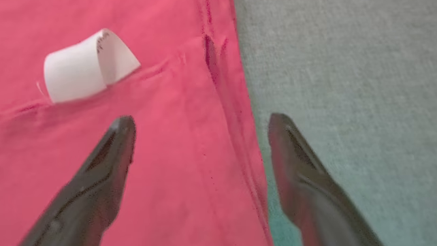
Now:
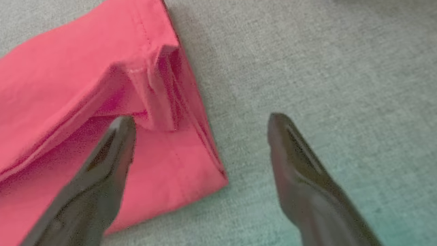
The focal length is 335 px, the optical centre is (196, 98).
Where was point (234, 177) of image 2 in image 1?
[261, 73]
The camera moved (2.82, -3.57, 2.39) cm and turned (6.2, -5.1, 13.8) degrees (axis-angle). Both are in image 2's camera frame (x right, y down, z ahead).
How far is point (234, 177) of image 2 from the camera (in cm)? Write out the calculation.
In image 1: (261, 73)
Lens distortion: small
Corrected for the turn = (261, 73) rotated by (-6.2, 5.1, -13.8) degrees = (288, 90)
Parallax in y = 90 - 177 = -87 px
Pixels from centre = 90 - 98 = -8 px
Depth = (focal length * move down - pixels from centre * move ahead) / parallax = (335 * (-3.57) - (-8) * 2.39) / (-87) = (-1195.95 - (-19.12)) / (-87) = -1176.83 / (-87) = 13.5 cm
